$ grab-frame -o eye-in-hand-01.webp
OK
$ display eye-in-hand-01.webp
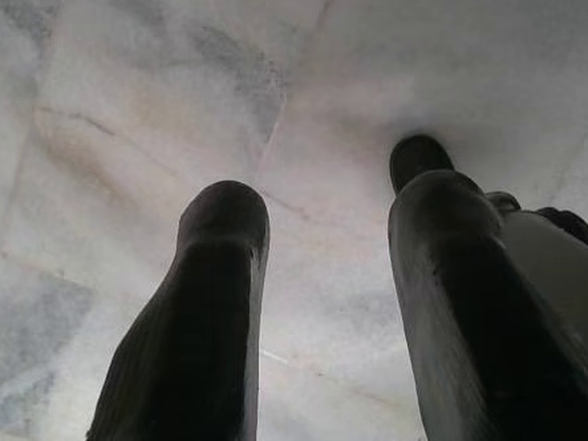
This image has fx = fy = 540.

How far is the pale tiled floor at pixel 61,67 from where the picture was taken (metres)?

0.607m

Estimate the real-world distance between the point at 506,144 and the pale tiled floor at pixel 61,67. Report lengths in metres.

0.503m

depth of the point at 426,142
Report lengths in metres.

0.575m

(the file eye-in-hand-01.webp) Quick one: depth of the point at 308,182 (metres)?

0.612m

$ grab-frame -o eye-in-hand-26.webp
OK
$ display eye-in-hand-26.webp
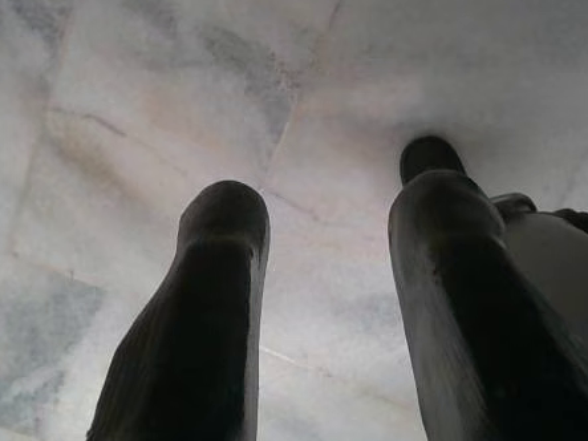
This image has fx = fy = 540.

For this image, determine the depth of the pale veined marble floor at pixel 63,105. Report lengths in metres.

0.622m

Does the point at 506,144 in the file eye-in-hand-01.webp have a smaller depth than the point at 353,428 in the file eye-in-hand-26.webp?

yep

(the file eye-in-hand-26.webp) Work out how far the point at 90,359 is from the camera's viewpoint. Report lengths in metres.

0.700m

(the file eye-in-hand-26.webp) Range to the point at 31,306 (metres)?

0.690m

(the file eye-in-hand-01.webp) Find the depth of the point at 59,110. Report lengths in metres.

0.620m

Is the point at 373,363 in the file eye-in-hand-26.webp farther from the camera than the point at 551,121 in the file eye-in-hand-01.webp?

yep

